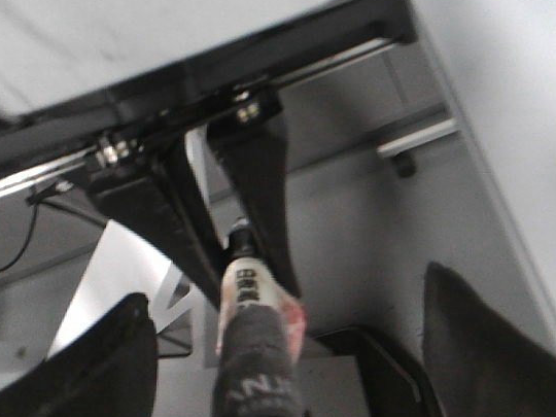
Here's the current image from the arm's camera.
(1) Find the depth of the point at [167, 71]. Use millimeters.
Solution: 131 mm
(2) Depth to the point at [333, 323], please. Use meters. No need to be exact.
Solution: 1.15 m
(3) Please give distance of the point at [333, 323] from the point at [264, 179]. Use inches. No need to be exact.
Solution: 41 in
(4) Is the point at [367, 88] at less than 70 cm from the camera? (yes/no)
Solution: No
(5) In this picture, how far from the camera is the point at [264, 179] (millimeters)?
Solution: 158 mm
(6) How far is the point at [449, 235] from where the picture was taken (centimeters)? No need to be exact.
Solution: 111 cm
